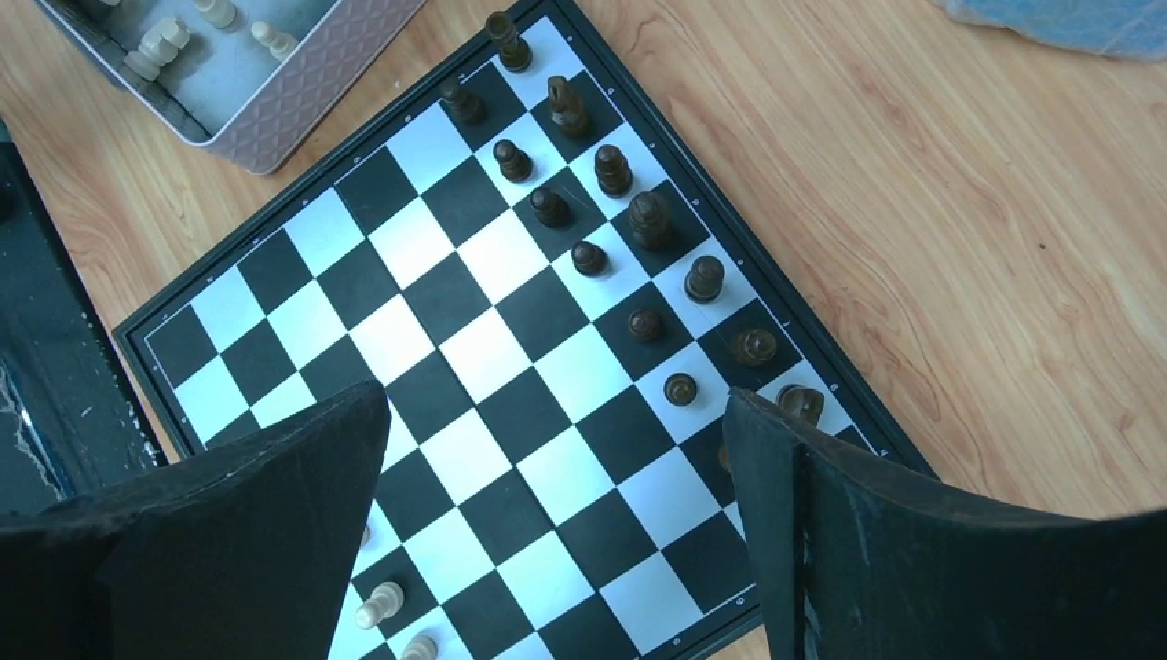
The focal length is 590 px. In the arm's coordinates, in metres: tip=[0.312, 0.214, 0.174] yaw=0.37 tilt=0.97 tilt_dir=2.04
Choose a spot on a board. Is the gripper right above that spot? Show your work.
Board: pixel (556, 543)
Going straight down, the gripper lands at: (607, 387)
Offset right in the picture ≈ -0.026 m
Offset up in the picture ≈ -0.076 m
Picture right, in the arm's axes = (cos(yaw), sin(yaw)) = (cos(0.37), sin(0.37)) = (0.932, 0.362)
Picture up, in the arm's axes = (-sin(yaw), cos(yaw)) = (-0.362, 0.932)
Move = offset right × picture right + offset up × picture up = -0.026 × (0.932, 0.362) + (-0.076) × (-0.362, 0.932) = (0.003, -0.080) m
Goal = tip + move = (0.312, 0.214) + (0.003, -0.080) = (0.315, 0.134) m
Length of the move = √(0.003² + (-0.080)²) = 0.080 m
Lined up (within 0.02 m)? 0.080 ≥ 0.02, so no
